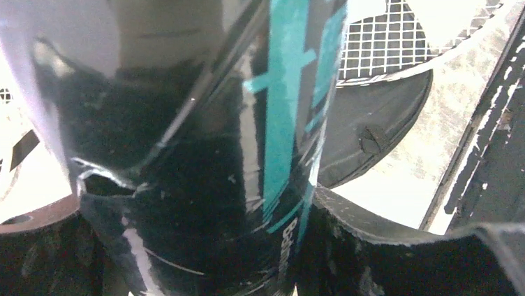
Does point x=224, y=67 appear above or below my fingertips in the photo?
above
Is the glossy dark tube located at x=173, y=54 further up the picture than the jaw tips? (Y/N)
Y
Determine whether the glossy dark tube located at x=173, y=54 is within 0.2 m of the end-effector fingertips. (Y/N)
Y
